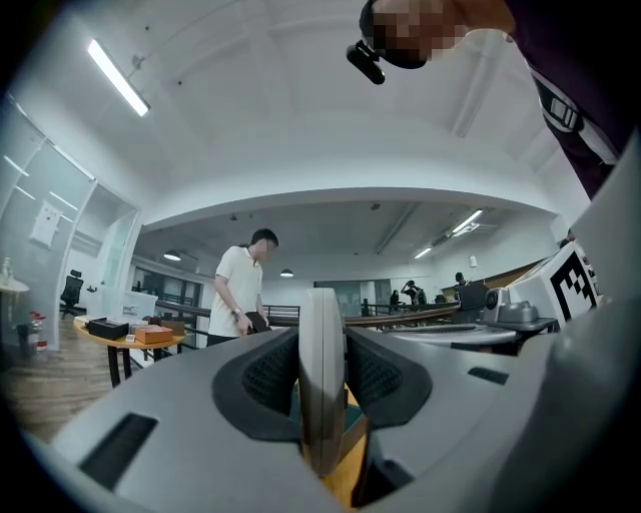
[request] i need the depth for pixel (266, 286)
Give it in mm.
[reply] approx. 6948 millimetres
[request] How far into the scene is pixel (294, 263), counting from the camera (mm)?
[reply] approx. 7098 millimetres
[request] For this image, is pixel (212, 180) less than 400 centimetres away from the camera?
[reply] yep
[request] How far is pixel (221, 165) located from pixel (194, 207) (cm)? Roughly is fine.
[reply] approx. 81 centimetres
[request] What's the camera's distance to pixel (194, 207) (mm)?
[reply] approx. 1710 millimetres
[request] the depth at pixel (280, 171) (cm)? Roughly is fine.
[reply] approx. 170 centimetres
